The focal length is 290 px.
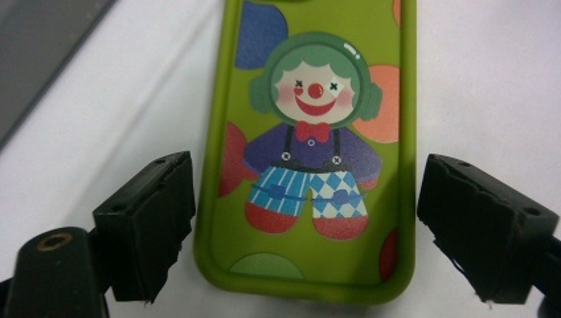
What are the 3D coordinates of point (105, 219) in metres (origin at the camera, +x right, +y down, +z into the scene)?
(-0.037, 0.013, 0.060)

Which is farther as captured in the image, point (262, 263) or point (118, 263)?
point (262, 263)

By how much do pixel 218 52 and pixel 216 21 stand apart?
0.078ft

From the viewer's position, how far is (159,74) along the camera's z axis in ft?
0.39

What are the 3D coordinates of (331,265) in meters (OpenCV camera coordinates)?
(0.016, 0.032, 0.087)

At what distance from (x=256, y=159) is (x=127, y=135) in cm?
6.0

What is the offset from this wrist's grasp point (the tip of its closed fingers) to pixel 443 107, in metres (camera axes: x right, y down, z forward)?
(0.055, -0.027, 0.002)

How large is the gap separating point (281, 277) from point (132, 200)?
0.05 meters

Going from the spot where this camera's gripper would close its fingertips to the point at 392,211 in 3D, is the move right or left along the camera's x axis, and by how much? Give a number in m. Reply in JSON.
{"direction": "right", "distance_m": 0.026}

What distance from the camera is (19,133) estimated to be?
0.383 feet

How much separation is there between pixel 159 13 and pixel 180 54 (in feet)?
0.07

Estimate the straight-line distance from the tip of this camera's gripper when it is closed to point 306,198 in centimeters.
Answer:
2.5

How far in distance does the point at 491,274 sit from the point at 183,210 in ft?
0.26

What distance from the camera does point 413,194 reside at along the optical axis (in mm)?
90

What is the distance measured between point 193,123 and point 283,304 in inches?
3.04

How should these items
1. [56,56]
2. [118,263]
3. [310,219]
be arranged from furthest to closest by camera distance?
[56,56] > [310,219] > [118,263]

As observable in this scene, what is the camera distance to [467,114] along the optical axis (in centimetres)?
11.4

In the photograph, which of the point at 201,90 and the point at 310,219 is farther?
the point at 201,90

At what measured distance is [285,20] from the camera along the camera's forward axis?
11.0 centimetres

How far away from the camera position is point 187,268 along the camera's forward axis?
4.21 inches

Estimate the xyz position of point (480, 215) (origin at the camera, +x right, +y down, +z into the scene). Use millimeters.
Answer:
(47, 13, 66)

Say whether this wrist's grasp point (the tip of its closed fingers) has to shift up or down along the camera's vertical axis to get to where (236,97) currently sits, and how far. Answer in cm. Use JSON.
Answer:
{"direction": "up", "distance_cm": 2.9}

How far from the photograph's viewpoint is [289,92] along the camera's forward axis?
0.10 metres

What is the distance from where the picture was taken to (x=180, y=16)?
0.12 m

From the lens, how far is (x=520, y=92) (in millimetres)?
115

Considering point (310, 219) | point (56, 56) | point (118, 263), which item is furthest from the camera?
point (56, 56)

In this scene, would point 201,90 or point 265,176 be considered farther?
point 201,90
